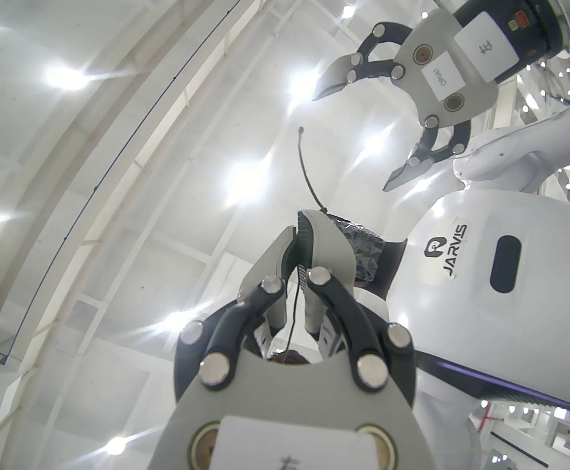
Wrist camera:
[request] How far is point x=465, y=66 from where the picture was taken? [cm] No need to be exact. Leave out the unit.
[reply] 13
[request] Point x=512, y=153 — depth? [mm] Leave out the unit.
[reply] 350
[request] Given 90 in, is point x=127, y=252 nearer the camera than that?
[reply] No.
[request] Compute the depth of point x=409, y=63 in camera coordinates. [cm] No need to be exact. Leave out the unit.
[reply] 15
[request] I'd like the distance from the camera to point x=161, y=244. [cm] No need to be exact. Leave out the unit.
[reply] 521
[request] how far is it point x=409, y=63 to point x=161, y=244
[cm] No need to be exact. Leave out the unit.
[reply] 615
